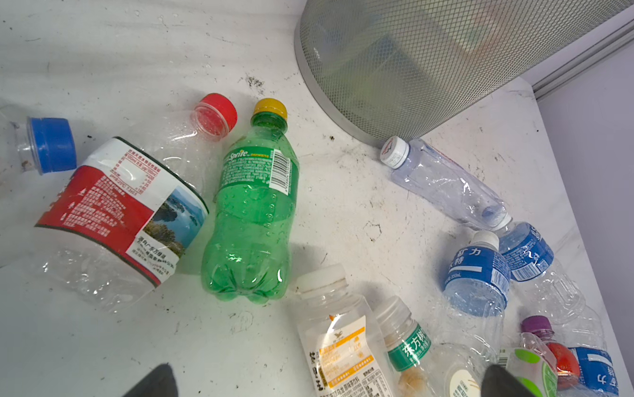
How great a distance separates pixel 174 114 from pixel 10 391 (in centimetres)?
19.7

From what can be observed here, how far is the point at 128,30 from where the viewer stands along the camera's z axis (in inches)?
11.37

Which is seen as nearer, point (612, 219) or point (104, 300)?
point (104, 300)

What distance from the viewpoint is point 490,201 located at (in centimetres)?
39.2

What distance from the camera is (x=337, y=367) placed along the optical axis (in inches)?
9.06

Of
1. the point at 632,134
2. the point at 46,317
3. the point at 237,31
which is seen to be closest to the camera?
the point at 46,317

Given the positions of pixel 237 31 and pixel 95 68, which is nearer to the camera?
pixel 95 68

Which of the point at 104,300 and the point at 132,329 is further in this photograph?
the point at 132,329

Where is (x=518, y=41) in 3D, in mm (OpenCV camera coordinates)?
(162, -117, 249)

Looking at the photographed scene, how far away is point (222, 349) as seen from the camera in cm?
23.7

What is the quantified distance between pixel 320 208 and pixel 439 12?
0.189 m

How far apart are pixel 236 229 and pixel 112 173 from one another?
0.265 feet

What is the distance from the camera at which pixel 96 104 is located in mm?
255

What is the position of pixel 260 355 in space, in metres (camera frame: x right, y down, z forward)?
(-0.043, 0.114, 0.248)

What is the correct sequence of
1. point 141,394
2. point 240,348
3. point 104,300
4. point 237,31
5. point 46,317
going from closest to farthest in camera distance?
1. point 141,394
2. point 104,300
3. point 46,317
4. point 240,348
5. point 237,31

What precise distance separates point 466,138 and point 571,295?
25.9 centimetres

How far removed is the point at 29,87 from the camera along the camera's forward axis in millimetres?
237

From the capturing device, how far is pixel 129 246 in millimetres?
188

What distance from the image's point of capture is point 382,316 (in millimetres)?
277

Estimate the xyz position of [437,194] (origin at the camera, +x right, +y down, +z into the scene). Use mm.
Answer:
(145, -4, 377)

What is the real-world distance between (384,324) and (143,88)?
279mm

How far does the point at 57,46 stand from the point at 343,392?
1.055 feet

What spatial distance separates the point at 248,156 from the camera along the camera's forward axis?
9.51 inches
